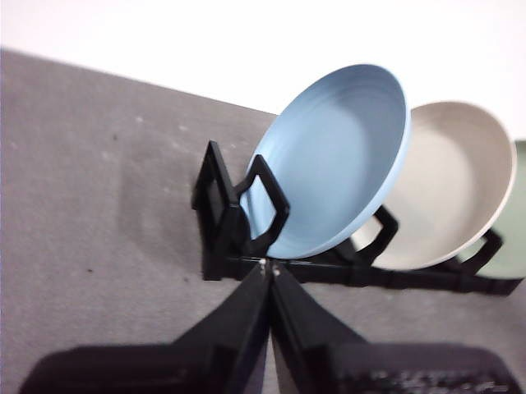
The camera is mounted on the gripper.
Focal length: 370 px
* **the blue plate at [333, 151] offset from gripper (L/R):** 66 mm right
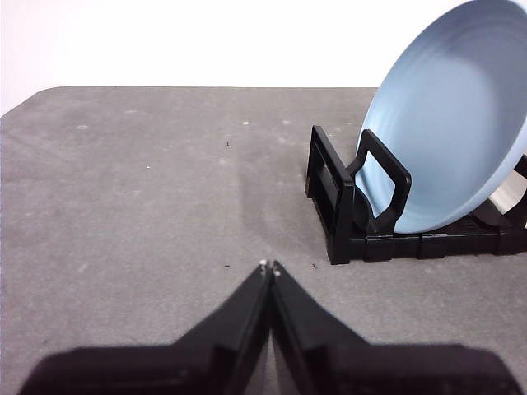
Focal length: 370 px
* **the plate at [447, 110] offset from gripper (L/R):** 161 mm right
